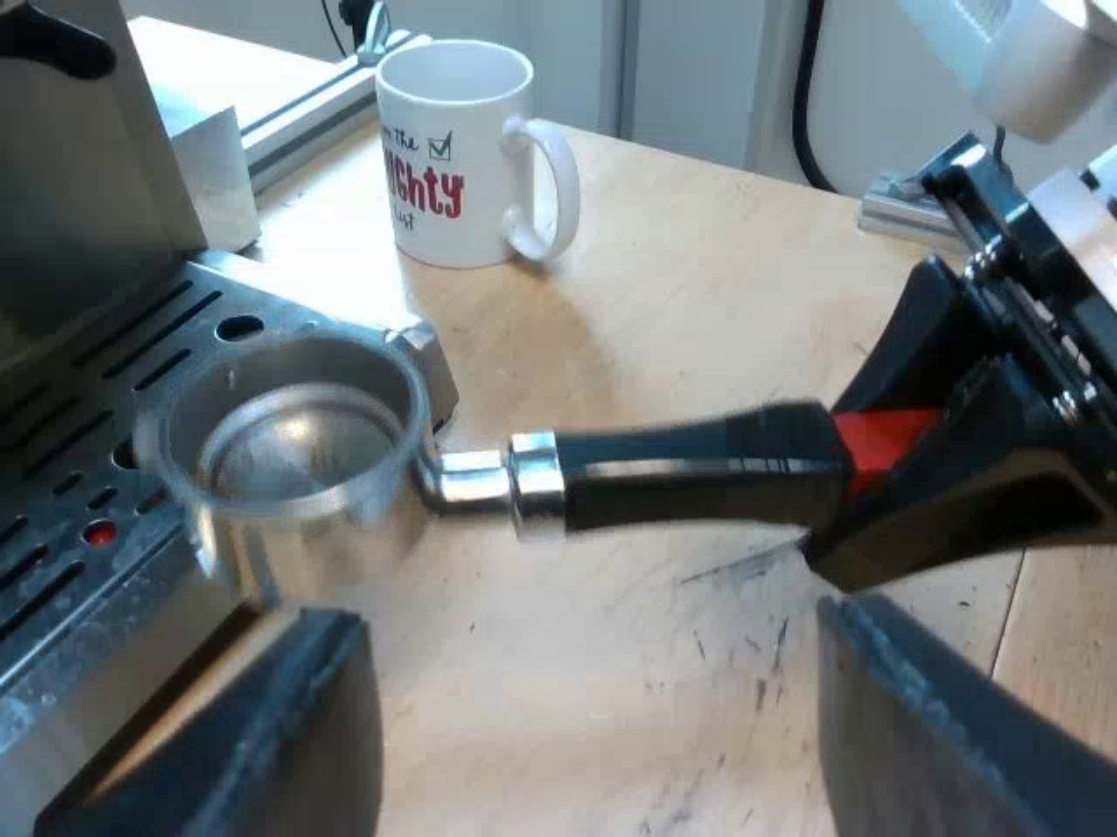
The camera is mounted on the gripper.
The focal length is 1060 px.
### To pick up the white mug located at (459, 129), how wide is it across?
Best guess: 9.9 cm.

